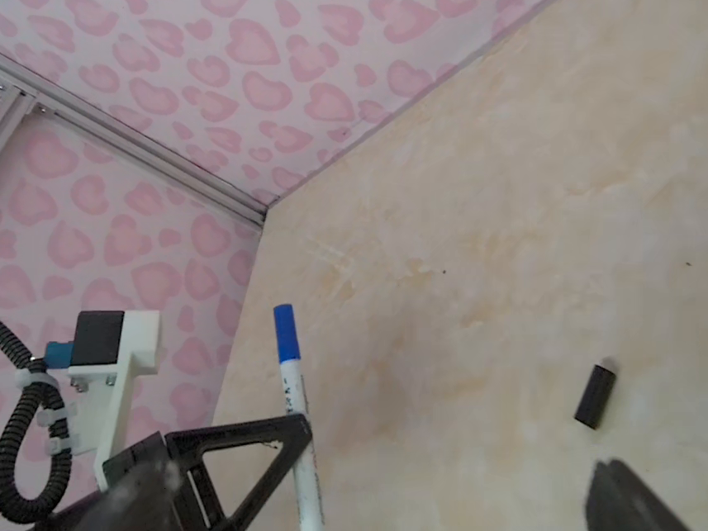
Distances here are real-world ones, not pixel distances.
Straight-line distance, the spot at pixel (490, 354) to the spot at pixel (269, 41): 47 cm.
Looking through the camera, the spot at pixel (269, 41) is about 68 cm away.
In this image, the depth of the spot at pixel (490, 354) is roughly 44 cm.
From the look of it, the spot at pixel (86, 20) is 71 cm from the camera.
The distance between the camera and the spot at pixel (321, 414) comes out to 59 cm.
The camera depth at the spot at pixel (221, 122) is 83 cm.
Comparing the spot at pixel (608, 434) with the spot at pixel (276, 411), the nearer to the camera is the spot at pixel (608, 434).
